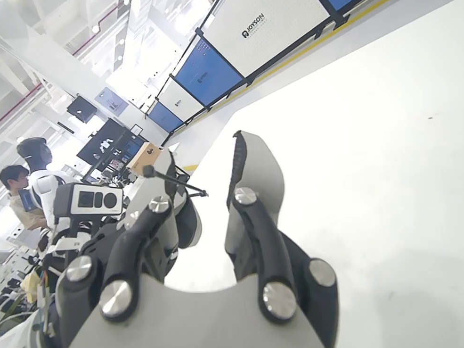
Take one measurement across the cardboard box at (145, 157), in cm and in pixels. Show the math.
Real span ≈ 26.0 cm
Edge pixels: (134, 172), (155, 145)
Span in pixels = sqrt((155 - 134)^2 + (172 - 145)^2) = 34 px
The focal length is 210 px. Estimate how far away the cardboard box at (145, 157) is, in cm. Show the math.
Depth = focal length * real span / span in pixels = 210 * 26.0 / 34 = 160.6 cm
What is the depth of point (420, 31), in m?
0.299
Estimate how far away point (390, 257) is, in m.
0.176
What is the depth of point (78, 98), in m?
3.557
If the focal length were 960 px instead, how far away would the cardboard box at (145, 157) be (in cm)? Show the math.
Depth = focal length * real span / span in pixels = 960 * 26.0 / 34 = 734.1 cm
